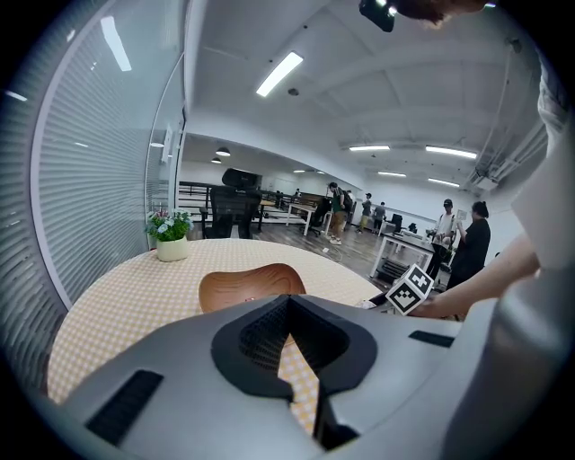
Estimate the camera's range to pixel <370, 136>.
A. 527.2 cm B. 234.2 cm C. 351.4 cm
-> C.
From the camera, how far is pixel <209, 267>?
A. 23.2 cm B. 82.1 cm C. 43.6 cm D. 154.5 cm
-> C.
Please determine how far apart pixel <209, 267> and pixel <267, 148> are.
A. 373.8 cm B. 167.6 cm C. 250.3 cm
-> A.
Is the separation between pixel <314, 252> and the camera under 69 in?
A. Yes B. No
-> B.
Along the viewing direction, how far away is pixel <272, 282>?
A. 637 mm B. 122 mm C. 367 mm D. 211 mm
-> C.
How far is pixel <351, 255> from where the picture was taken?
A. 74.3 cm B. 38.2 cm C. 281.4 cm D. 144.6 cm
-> C.
